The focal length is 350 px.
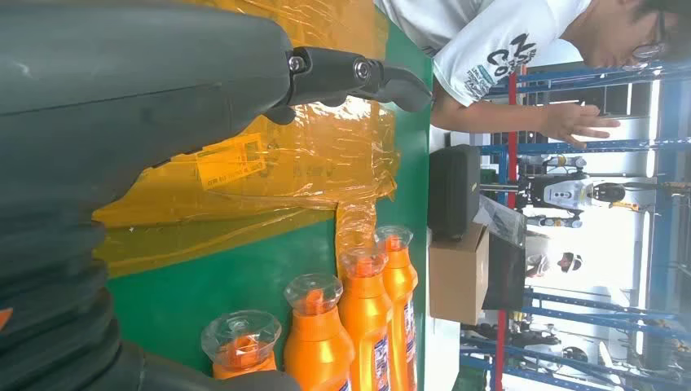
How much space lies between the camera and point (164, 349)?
258 mm

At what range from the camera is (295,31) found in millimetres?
375
